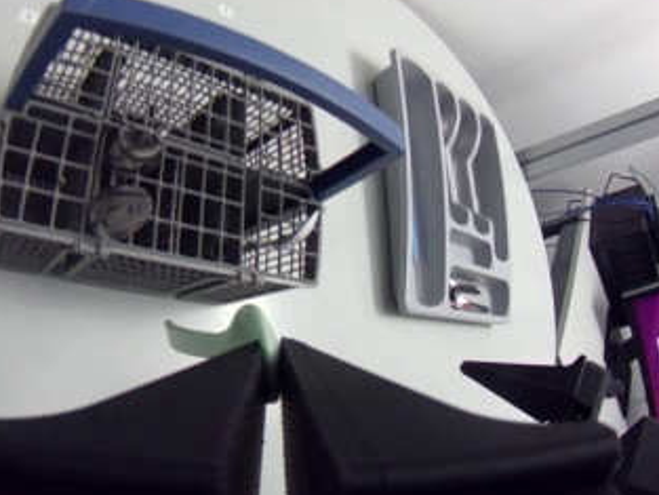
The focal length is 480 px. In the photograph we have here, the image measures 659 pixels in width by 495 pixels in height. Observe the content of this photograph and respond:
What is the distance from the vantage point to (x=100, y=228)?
0.225 metres

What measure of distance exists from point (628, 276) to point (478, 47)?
85.4 cm

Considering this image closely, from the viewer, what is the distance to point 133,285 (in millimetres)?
328

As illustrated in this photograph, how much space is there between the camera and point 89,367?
0.314m

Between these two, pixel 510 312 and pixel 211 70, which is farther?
pixel 510 312

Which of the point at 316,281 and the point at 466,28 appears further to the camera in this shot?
the point at 466,28

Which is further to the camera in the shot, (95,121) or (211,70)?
(211,70)

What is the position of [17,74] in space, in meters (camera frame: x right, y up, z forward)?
(-0.148, 0.083, 0.183)

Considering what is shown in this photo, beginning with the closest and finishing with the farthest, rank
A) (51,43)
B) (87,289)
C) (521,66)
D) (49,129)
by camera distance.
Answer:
(51,43) < (49,129) < (87,289) < (521,66)

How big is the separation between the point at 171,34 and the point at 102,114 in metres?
0.093

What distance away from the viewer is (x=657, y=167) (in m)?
1.527

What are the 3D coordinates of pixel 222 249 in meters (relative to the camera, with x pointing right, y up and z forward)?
(-0.064, -0.001, 0.282)

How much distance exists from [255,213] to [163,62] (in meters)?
0.120

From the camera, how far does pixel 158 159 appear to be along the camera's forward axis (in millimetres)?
262

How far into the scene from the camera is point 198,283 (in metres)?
0.321

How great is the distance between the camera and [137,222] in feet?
0.754

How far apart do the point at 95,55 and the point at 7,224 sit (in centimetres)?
12.7

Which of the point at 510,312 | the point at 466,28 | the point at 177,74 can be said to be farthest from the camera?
the point at 466,28

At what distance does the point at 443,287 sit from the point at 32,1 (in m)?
0.561

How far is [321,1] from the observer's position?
627 millimetres

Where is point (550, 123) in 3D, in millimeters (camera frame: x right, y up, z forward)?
(656, 353, 1262)

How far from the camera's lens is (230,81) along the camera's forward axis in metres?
0.316

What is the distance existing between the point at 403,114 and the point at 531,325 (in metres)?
0.509
